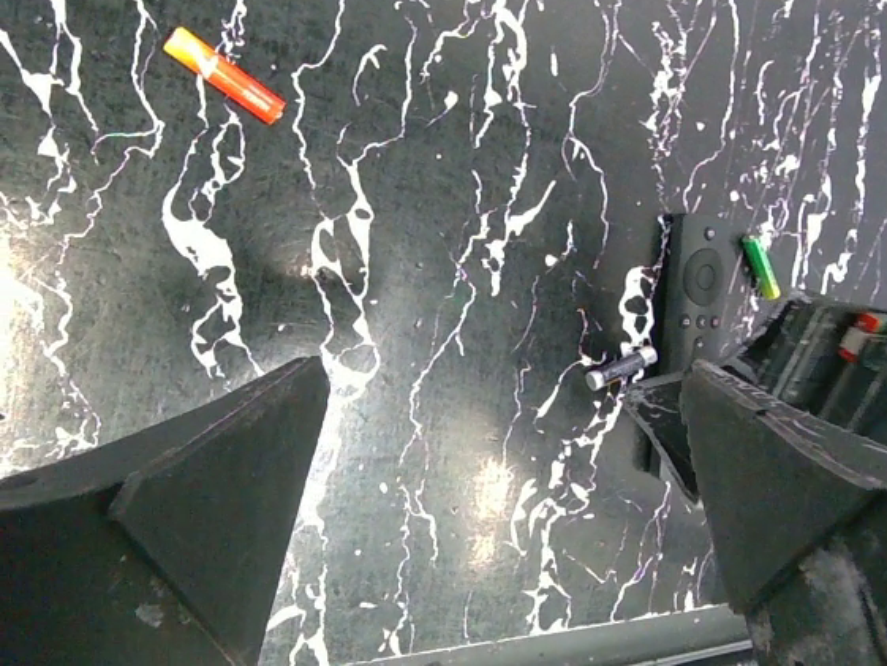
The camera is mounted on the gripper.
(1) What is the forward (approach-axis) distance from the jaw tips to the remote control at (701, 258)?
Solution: about 16cm
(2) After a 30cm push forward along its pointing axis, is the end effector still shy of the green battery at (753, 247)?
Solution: nope
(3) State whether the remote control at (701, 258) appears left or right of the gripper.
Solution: right
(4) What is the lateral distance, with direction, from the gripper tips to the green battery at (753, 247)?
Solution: right 15cm
